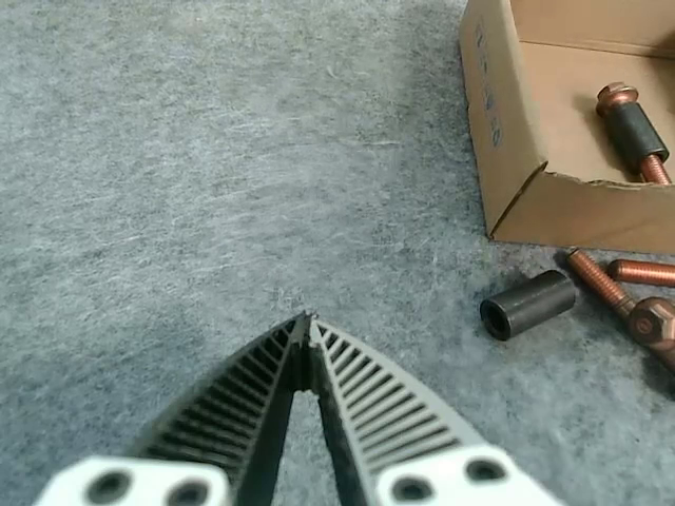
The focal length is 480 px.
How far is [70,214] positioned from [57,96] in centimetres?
7.8

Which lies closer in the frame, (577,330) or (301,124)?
(577,330)

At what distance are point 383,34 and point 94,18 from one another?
171mm

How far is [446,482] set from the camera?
0.240 feet

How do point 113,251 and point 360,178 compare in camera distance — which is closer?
point 113,251

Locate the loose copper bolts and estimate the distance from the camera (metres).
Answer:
[599, 279], 0.203 metres

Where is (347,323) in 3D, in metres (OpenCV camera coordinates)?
(0.004, 0.028, 0.191)

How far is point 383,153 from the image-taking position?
240mm

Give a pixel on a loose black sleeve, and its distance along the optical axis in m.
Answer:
(527, 304), 0.185 m

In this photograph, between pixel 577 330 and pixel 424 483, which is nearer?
pixel 424 483

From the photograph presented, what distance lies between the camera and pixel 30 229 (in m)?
0.204

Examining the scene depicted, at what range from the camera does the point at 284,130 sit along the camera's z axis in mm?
244

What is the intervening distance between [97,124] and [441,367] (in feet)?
0.654

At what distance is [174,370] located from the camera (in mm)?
177

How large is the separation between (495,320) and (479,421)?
39mm

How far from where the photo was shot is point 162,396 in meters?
0.172

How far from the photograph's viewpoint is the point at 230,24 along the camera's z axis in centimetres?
28.4

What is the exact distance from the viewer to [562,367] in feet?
0.619

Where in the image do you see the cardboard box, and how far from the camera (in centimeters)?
(497, 137), 21.5 centimeters

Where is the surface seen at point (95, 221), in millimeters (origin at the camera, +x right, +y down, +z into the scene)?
(-106, -13, 208)
